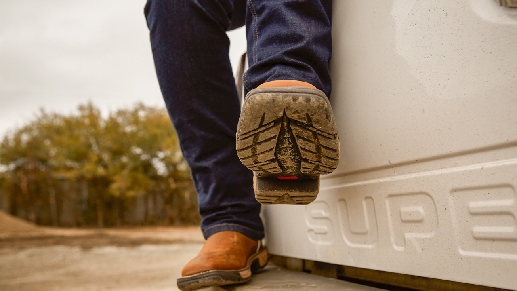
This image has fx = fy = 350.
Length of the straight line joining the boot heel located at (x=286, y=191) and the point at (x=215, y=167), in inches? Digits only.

7.8

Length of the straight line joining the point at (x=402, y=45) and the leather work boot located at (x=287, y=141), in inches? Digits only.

7.9

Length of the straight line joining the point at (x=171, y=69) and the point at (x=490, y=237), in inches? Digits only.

21.3

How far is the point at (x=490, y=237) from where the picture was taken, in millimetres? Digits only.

372

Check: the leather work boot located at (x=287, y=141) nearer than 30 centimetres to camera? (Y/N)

N

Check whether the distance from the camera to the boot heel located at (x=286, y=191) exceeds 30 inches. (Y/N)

N

